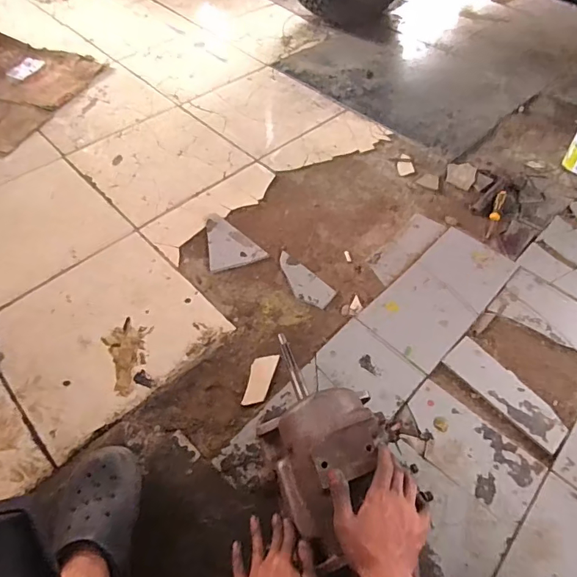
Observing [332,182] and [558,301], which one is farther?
[332,182]

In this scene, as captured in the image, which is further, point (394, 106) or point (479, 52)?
point (479, 52)

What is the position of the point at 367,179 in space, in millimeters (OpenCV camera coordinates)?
(224, -309, 1228)

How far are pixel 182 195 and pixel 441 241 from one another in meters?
0.69

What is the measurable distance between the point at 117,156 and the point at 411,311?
0.94 meters

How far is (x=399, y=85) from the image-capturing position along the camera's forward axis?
1.55m

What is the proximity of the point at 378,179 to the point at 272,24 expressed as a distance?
104.5 centimetres

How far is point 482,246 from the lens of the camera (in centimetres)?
106.4

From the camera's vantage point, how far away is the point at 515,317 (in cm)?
96.7

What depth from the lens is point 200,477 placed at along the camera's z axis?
30.55 inches

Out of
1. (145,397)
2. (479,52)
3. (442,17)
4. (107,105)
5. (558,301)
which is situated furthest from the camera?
(442,17)

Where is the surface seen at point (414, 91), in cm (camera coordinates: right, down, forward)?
(45.2, -70.5, 152.4)

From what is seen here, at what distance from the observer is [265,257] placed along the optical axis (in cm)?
105.6

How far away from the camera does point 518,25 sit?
1.86m

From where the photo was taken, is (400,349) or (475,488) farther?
(400,349)

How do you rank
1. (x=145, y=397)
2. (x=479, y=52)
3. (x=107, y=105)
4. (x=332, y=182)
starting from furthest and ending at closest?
(x=479, y=52)
(x=107, y=105)
(x=332, y=182)
(x=145, y=397)

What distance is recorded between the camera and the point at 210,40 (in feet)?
5.68

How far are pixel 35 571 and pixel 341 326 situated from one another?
0.63 m

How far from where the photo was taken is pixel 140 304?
990 mm

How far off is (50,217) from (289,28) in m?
1.27

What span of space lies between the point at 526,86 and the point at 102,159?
4.877 ft

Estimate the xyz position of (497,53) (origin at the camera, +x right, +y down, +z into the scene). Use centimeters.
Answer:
(85.4, -95.9, 171.7)

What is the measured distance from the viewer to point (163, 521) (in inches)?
28.65
